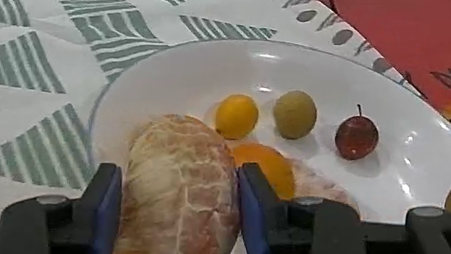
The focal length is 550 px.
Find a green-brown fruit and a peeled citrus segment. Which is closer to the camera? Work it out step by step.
Green-brown fruit: pixel (294, 115), depth ≈ 30.5 cm
Peeled citrus segment: pixel (177, 210), depth ≈ 12.5 cm
Comparison: 12.5 < 30.5
Closer to the camera: peeled citrus segment
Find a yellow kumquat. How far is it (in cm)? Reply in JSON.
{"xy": [236, 116], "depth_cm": 29.7}
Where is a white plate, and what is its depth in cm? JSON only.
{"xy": [423, 137], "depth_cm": 29.1}
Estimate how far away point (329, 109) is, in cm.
32.2
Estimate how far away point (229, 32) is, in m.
0.421
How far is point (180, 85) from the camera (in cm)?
30.4
